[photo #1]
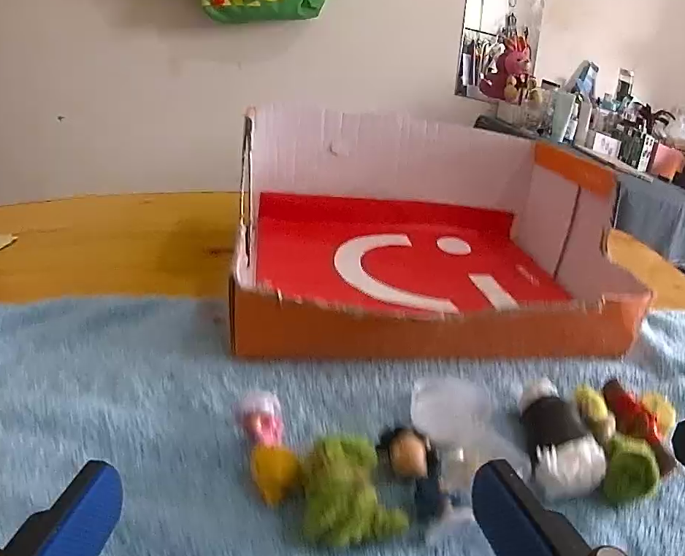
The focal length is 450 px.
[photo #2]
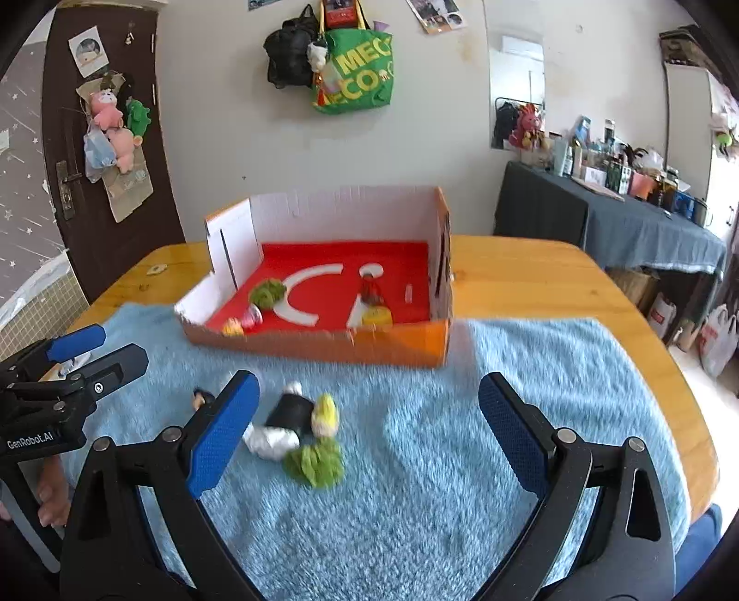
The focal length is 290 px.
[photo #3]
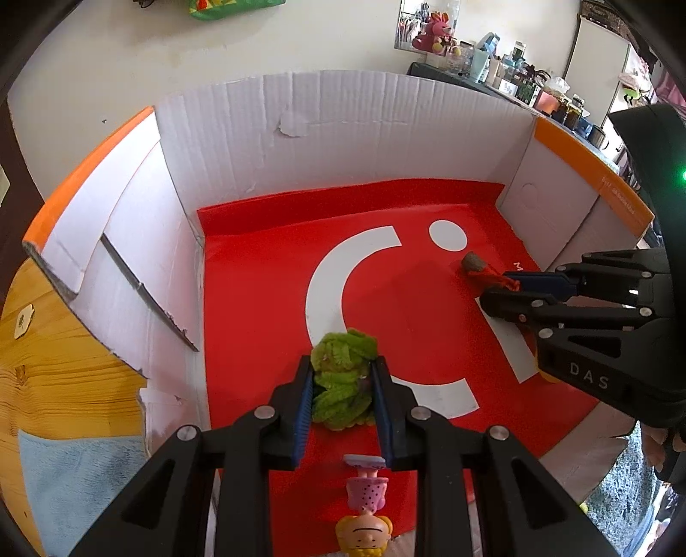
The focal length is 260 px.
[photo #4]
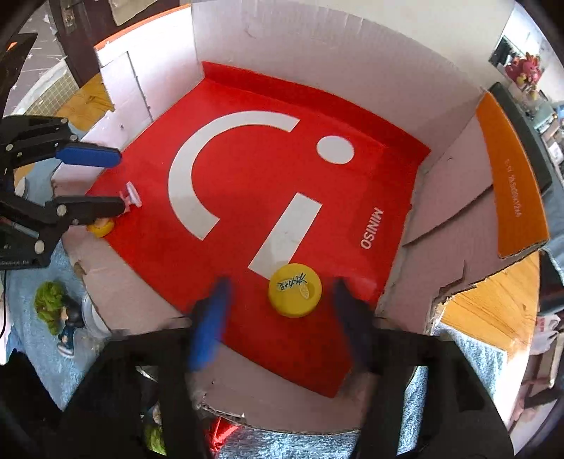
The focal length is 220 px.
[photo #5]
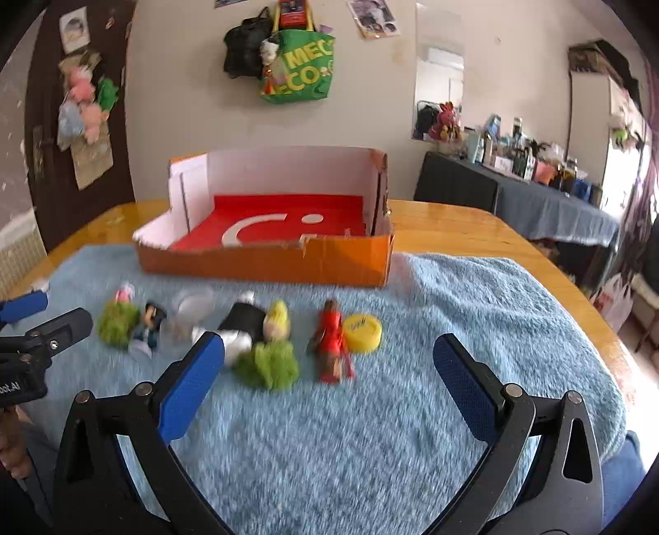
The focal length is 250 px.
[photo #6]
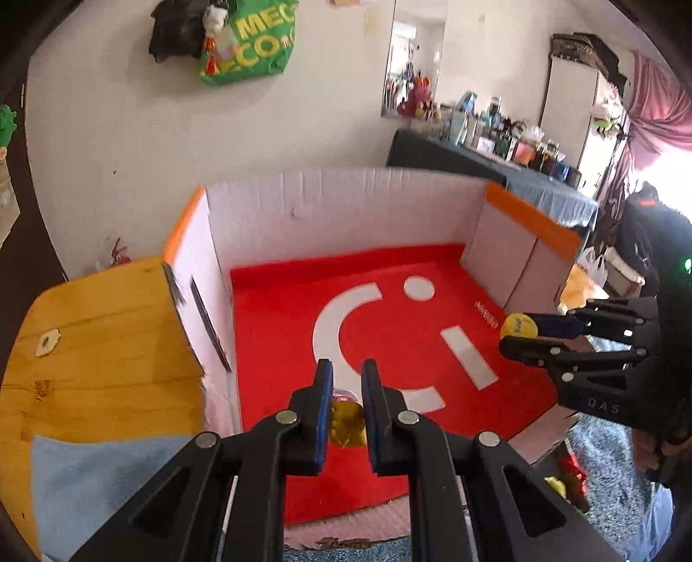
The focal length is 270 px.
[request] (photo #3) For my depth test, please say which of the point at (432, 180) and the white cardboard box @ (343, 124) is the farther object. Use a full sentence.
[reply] Comparing the white cardboard box @ (343, 124) and the point at (432, 180), the more distant object is the point at (432, 180).
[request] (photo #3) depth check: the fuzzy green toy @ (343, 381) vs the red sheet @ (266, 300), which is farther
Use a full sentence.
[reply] Checking the fuzzy green toy @ (343, 381) against the red sheet @ (266, 300), the farther from the camera turns out to be the red sheet.
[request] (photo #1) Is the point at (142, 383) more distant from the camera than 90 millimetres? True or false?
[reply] true
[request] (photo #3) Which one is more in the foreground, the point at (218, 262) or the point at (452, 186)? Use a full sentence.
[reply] Between the point at (218, 262) and the point at (452, 186), the one that comes first in depth is the point at (218, 262).
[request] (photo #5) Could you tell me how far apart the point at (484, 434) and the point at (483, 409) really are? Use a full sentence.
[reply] From the point at (484, 434) to the point at (483, 409) it is 9 millimetres.
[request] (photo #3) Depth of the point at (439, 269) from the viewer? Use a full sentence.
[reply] Looking through the camera, the point at (439, 269) is about 174 millimetres away.
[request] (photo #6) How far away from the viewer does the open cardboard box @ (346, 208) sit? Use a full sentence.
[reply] The open cardboard box @ (346, 208) sits 242 millimetres from the camera.
